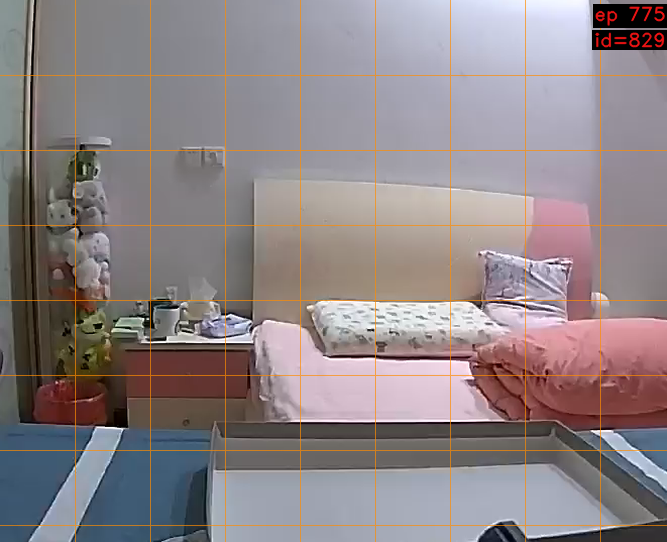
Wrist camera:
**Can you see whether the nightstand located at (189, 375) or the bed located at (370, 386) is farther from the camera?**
nightstand

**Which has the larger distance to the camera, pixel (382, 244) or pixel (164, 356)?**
pixel (382, 244)

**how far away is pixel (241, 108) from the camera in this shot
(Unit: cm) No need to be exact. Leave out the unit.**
240

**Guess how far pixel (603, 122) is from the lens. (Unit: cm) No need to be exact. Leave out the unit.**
270

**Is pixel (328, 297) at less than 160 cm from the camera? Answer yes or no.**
no

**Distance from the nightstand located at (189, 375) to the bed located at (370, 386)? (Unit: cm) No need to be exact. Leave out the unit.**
70

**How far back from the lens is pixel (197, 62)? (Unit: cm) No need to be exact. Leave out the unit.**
235

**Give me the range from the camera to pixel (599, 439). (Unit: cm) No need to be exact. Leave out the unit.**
61

